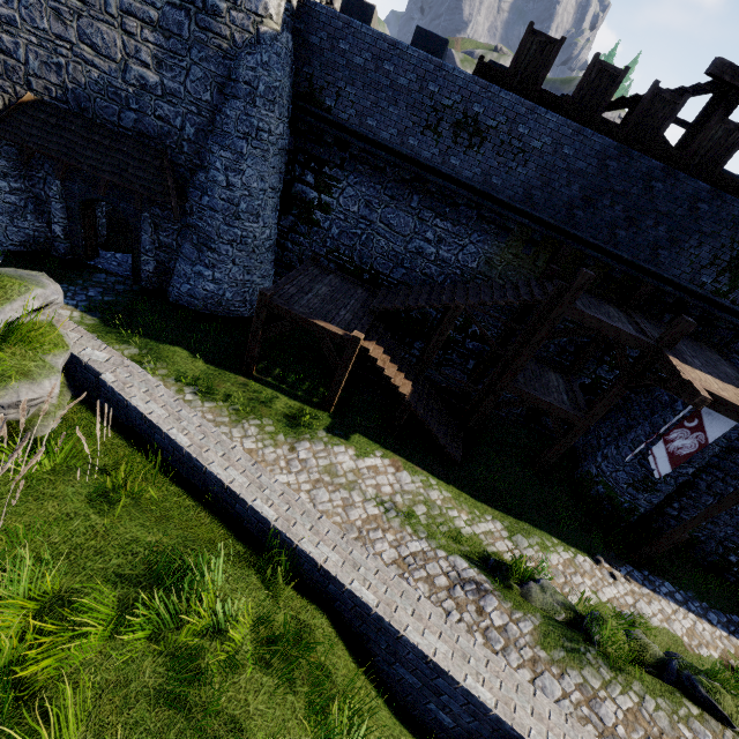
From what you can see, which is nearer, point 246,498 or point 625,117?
point 246,498

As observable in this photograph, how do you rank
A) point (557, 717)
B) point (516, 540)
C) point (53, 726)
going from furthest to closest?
point (516, 540) → point (557, 717) → point (53, 726)

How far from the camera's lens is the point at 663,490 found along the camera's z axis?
12.4 m

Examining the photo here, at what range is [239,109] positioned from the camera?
11.1 m

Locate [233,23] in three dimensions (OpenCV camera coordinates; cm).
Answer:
(-375, -955, 1020)

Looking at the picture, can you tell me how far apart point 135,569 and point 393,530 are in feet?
23.9

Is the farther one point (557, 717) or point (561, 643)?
point (561, 643)

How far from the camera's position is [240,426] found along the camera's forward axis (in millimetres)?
11008

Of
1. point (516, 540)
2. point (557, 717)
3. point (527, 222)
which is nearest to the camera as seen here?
point (557, 717)

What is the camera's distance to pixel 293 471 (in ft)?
34.0

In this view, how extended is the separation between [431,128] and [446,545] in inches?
493

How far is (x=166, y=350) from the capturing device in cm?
1215

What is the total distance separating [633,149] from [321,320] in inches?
437

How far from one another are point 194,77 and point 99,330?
8.35m

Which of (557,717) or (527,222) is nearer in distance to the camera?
(557,717)

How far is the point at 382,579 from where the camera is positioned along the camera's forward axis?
14.3 ft

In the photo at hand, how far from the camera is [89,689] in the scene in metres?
2.84

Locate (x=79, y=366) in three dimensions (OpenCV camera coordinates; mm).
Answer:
(-4194, -42, 5336)

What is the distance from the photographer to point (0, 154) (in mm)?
12422

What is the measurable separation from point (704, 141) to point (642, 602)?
1381 cm

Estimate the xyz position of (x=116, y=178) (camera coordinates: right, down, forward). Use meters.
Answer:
(-8.21, -6.19, 11.97)

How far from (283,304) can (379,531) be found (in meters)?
6.88

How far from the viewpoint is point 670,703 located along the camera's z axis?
7.50 m
